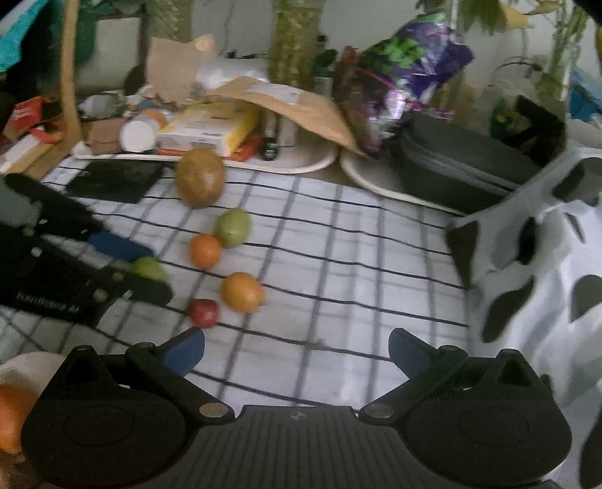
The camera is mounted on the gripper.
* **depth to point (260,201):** 27.7 centimetres
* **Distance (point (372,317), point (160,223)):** 21.2 centimetres
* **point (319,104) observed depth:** 31.2 centimetres
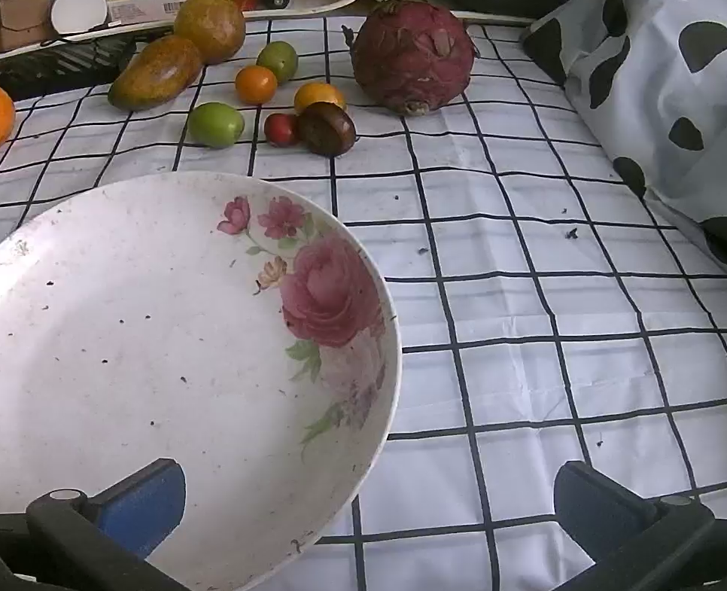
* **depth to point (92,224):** 25.1 centimetres
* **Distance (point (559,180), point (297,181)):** 15.3 centimetres
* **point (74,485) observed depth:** 18.6 centimetres
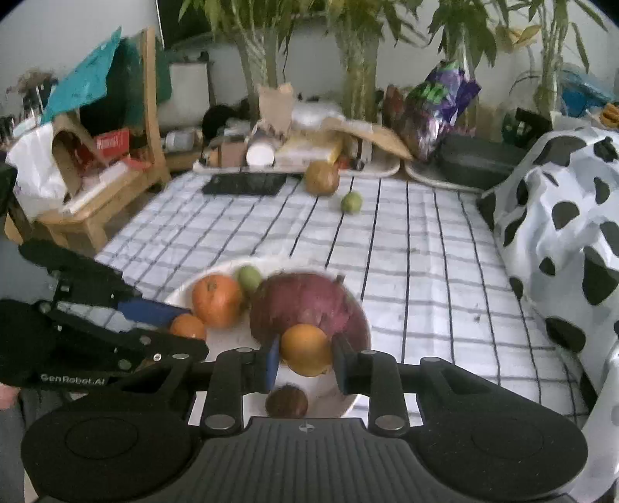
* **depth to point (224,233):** 39.8 centimetres
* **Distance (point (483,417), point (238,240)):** 36.5 centimetres
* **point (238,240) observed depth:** 38.3 centimetres
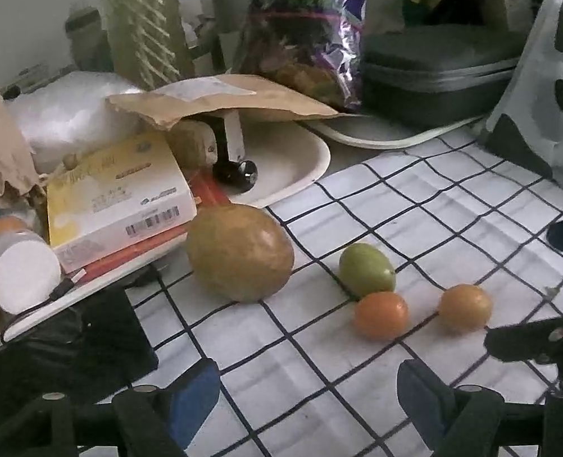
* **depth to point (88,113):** 32.7 centimetres
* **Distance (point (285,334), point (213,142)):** 18.6 centimetres
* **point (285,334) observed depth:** 22.8 centimetres
